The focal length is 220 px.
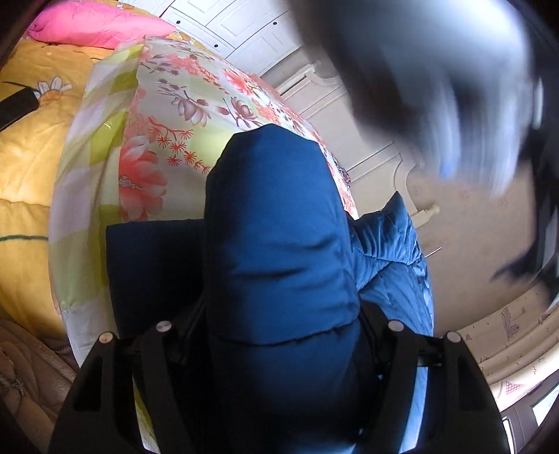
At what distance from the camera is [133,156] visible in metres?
0.140

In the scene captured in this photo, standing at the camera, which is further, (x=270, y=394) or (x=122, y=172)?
(x=122, y=172)

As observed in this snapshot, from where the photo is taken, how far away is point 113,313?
3.47 inches

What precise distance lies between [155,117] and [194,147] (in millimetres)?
52

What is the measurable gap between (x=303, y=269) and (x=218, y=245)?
3.2 cm

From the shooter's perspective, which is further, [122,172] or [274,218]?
[122,172]

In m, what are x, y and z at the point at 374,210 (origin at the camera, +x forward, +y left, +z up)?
(1.142, -0.547, 0.115)

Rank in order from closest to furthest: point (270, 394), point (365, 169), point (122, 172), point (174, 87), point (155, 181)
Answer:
point (270, 394) → point (122, 172) → point (155, 181) → point (174, 87) → point (365, 169)

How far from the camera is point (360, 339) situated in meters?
0.073

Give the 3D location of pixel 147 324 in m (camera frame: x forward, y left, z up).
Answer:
(0.093, 0.071, -0.051)

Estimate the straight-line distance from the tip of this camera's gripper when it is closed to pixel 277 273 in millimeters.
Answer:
59

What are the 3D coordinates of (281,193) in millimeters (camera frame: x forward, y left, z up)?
(81, -1, 14)

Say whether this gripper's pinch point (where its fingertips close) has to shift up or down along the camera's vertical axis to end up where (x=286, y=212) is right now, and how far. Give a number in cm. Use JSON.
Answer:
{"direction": "up", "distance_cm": 4.3}

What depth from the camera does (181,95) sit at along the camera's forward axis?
0.635 ft

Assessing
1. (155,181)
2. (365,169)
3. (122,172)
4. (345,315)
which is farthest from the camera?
(365,169)

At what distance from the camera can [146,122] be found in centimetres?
15.1

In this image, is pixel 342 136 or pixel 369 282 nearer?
pixel 369 282

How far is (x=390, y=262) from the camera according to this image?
161 mm

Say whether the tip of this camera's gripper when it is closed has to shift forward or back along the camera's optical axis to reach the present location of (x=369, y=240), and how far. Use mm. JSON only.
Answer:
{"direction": "forward", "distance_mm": 24}

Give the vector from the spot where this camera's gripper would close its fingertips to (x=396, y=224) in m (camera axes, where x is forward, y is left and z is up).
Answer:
(0.042, -0.103, 0.041)

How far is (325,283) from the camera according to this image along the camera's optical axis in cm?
7.9

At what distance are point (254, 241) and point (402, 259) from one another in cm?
15.5

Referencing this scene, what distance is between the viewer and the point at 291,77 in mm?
1383

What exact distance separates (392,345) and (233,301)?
0.061 meters

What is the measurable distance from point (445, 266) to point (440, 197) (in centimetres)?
39.4

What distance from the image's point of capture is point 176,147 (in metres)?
0.176

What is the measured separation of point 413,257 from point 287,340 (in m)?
0.182
